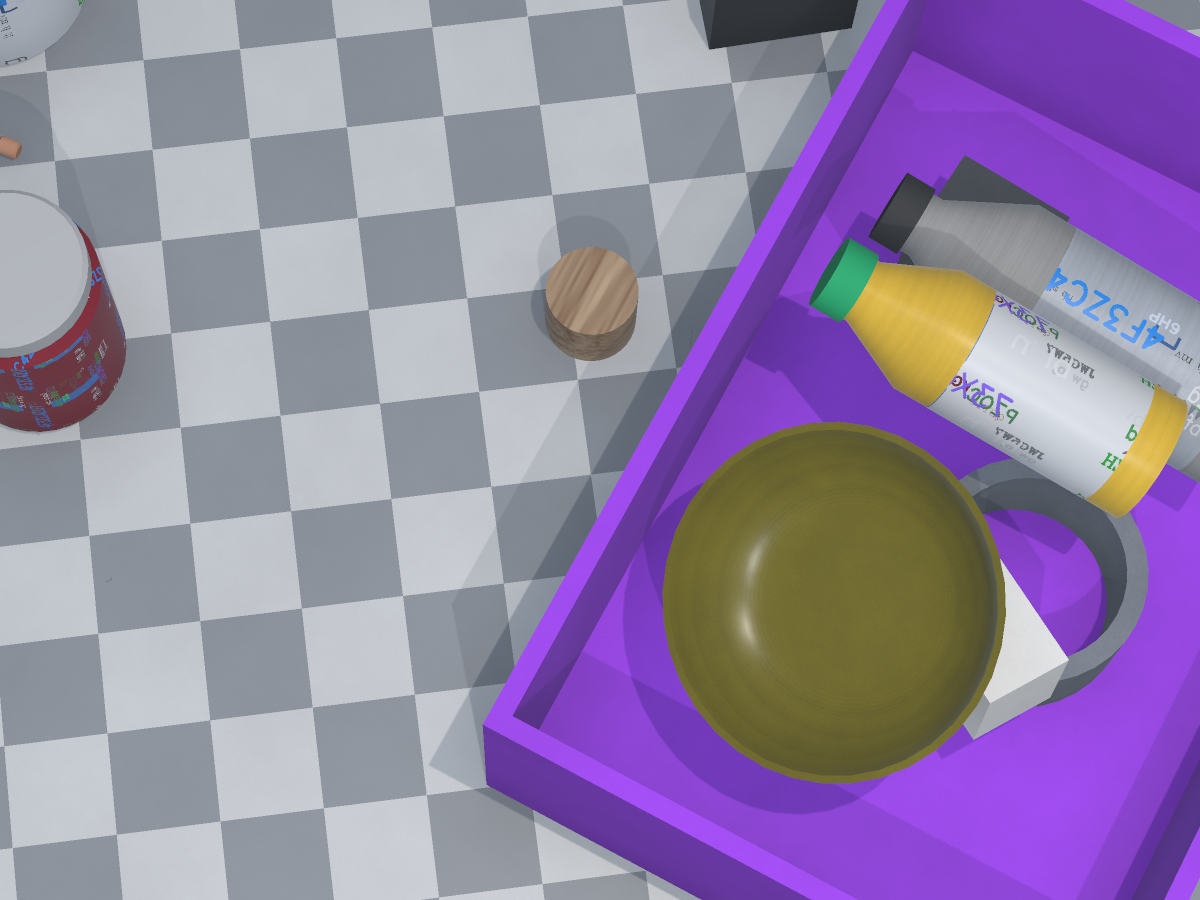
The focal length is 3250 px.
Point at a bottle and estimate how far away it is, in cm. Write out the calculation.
Location: (1006, 375)
Opposite edges: (826, 269), (1162, 467)
Size in the image = √((1162 - 826)² + (467 - 269)²) = 390 px
Actual size ≈ 14.8 cm
Depth = focal length · actual size / size in the image = 3250 · 14.8 / 390 = 123.3 cm
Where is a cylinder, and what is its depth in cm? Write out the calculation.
Location: (591, 303)
Opposite edges: (588, 360), (594, 247)
Size in the image = √((594 - 588)² + (360 - 247)²) = 113 px
Actual size ≈ 4.9 cm
Depth = focal length · actual size / size in the image = 3250 · 4.9 / 113 = 140.9 cm
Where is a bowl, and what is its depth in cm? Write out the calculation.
Location: (834, 602)
Opposite edges: (834, 422), (834, 782)
Size in the image = 782 - 422 = 360 px
Actual size ≈ 13.6 cm
Depth = focal length · actual size / size in the image = 3250 · 13.6 / 360 = 122.8 cm
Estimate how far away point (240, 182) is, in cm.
139.4
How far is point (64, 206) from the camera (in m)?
1.389
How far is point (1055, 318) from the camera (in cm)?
126.9
